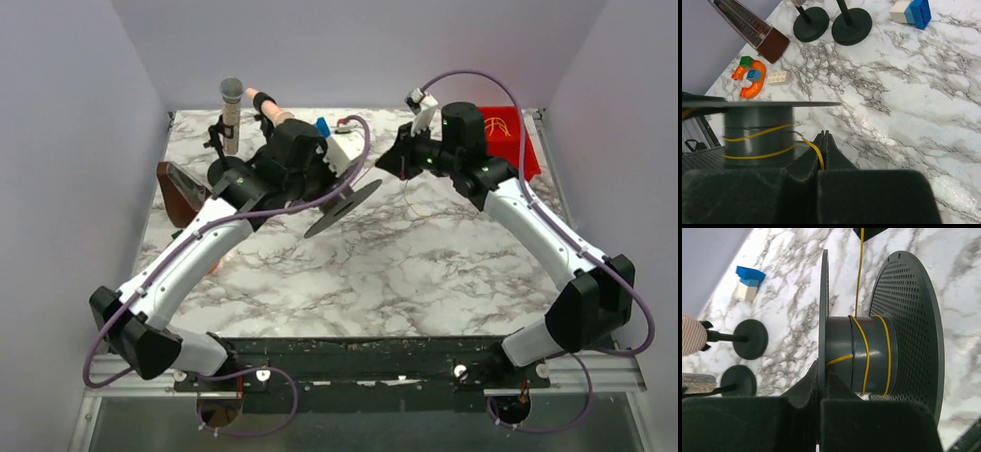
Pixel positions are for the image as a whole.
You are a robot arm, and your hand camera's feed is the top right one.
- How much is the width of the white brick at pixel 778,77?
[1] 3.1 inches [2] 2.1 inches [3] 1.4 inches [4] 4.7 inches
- [3] 1.4 inches
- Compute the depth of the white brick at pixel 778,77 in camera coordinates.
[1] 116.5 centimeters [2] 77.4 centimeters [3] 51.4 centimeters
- [3] 51.4 centimeters
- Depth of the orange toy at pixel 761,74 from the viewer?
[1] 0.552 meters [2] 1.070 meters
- [1] 0.552 meters
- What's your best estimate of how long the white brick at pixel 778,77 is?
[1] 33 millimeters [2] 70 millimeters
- [2] 70 millimeters
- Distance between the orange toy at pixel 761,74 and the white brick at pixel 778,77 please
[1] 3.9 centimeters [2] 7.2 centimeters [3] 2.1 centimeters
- [2] 7.2 centimeters
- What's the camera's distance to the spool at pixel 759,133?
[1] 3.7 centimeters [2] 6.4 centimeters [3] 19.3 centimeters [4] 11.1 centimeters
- [3] 19.3 centimeters
